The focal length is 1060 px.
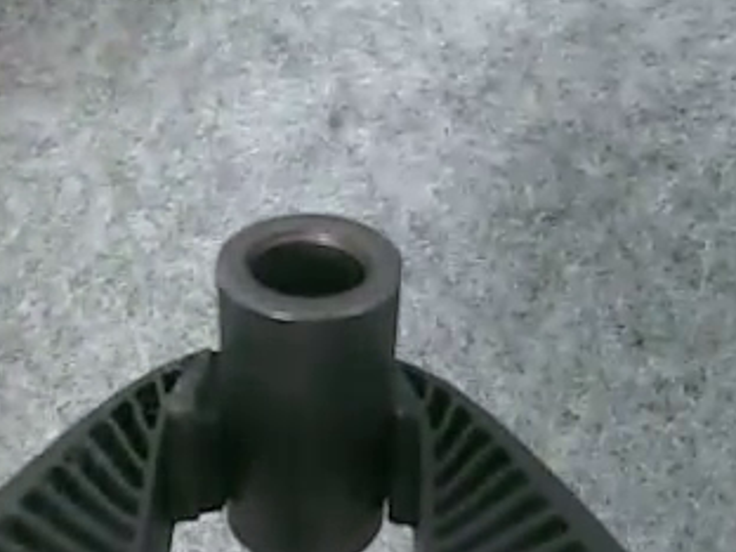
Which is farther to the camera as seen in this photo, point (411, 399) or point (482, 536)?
point (411, 399)

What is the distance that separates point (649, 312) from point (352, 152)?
0.242 ft

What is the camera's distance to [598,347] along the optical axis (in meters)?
0.215

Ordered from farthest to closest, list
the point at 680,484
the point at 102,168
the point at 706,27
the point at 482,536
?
the point at 102,168, the point at 706,27, the point at 680,484, the point at 482,536

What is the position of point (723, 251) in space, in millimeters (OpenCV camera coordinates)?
(71, -5, 214)

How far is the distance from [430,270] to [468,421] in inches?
4.40

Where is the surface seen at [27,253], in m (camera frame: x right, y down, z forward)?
(-0.080, -0.005, 0.251)

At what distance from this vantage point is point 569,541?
97 millimetres

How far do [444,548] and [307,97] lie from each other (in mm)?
162

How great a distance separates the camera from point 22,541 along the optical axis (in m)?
0.094

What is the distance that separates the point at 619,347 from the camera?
8.43 inches

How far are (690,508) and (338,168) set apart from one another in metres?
0.102

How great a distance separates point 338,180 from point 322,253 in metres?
0.118

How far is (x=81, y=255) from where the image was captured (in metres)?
0.248

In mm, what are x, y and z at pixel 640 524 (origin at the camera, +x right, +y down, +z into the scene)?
(51, 47, 204)

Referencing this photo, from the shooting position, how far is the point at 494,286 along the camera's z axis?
0.223m

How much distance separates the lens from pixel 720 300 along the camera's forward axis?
21.2cm

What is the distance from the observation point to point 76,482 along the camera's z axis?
102mm

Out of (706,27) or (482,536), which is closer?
(482,536)

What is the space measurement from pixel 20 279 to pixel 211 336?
51mm

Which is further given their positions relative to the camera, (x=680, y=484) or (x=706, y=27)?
(x=706, y=27)

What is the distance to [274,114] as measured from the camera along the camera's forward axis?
0.246 m

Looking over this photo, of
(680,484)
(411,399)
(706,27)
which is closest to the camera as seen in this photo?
(411,399)
